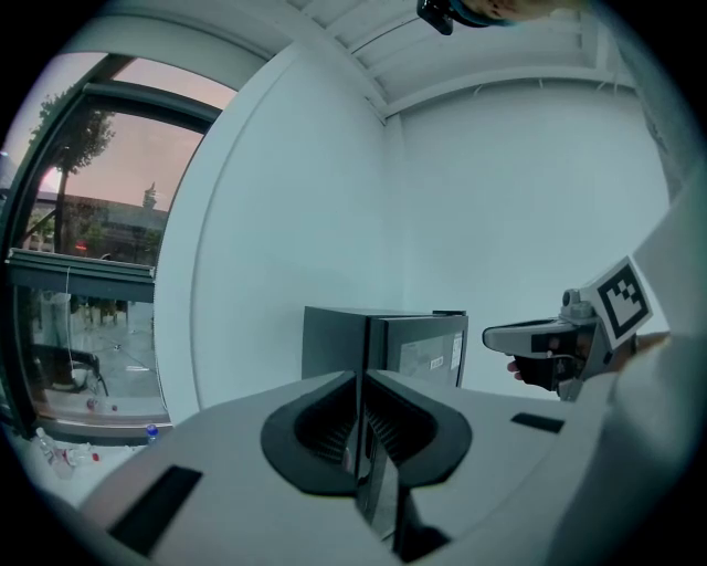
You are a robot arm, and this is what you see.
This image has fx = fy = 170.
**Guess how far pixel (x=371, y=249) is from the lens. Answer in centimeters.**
91.0 centimeters

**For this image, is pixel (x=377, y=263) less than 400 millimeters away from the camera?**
nope

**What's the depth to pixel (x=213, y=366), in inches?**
14.1 inches

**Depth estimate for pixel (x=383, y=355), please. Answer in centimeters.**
25.3 centimeters

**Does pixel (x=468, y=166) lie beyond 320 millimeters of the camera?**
yep

